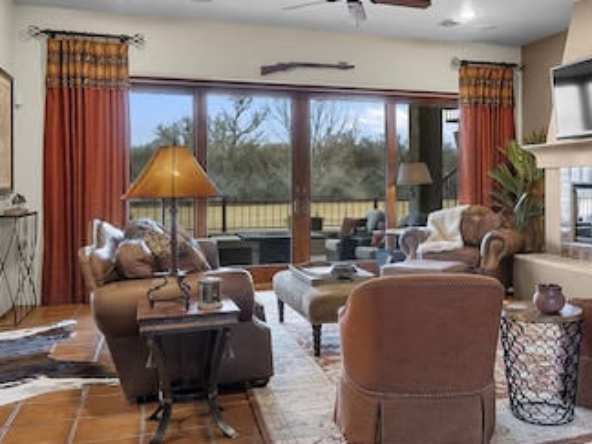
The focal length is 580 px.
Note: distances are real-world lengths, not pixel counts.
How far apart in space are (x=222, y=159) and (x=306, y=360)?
3316 mm

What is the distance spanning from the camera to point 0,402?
11.1ft

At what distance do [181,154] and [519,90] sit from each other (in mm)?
5564

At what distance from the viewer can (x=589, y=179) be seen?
5431 mm

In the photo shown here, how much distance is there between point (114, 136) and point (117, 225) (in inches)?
35.9

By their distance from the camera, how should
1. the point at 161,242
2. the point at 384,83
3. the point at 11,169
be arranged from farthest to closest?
the point at 384,83 → the point at 11,169 → the point at 161,242

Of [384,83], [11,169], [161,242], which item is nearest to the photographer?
[161,242]

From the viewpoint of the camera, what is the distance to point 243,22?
6.35m

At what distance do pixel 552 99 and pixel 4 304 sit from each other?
5.85 m

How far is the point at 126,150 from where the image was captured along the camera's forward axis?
618 cm

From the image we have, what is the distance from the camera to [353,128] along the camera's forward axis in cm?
699

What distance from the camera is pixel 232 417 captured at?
3058 millimetres

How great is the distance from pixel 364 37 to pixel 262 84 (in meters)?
1.36

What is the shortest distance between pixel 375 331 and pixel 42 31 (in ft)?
16.6

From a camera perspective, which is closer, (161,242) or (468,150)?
(161,242)

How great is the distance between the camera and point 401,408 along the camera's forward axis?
2465mm

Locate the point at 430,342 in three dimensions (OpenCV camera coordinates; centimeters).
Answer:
(55, 49, 237)

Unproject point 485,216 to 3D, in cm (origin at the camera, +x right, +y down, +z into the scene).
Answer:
(197, -6, 590)

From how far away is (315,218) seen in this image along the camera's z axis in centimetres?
695

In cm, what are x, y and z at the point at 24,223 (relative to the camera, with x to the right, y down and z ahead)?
(-256, 0, 589)

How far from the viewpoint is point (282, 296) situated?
456cm

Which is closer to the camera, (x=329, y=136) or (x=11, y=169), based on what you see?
(x=11, y=169)
